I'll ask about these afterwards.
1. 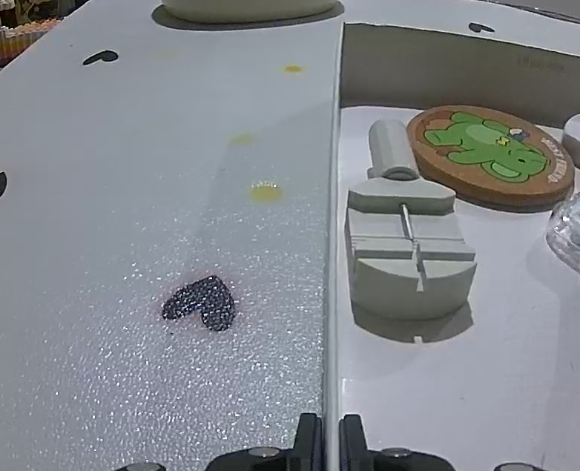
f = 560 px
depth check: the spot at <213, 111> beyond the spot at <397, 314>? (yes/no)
yes
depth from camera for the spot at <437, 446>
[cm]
16.2 centimetres
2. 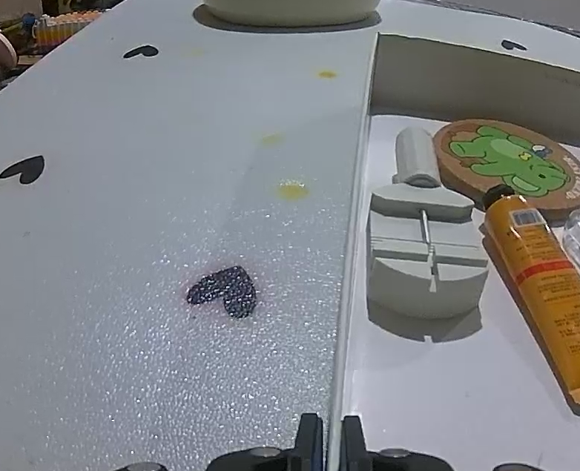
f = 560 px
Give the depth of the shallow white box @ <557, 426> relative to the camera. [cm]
17.3 centimetres
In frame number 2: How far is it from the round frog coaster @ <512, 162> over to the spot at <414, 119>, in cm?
7.7 centimetres
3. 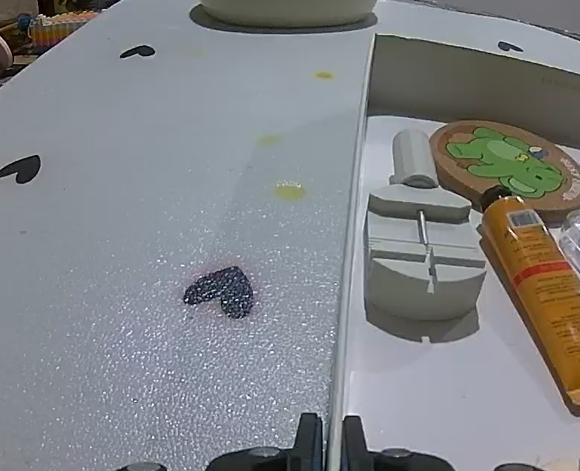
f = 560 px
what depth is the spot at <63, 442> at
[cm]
16.3 centimetres
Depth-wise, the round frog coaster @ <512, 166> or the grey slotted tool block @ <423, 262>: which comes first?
the grey slotted tool block
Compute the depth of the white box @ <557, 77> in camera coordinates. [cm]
33.0 centimetres
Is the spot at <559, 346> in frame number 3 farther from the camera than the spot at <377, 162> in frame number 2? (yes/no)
no
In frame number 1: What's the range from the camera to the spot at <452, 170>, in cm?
26.9 centimetres
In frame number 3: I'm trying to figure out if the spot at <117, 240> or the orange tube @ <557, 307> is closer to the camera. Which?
the orange tube @ <557, 307>
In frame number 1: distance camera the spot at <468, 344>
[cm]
19.4 centimetres
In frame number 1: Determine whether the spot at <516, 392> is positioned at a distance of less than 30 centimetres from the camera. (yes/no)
yes
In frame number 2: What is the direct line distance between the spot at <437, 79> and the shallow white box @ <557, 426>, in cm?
24.2 centimetres
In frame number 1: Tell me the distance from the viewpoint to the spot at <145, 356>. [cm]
19.0 centimetres
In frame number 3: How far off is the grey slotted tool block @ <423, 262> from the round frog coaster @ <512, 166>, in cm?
12.4 centimetres
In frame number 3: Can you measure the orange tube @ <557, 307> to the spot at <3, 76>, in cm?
99.0 centimetres
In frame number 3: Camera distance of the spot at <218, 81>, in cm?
38.6 centimetres
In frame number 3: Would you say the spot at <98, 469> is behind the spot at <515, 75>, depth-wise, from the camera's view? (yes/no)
no
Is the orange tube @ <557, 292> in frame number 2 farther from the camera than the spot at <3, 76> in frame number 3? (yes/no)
no
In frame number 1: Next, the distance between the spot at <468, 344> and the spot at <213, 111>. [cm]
21.5 centimetres
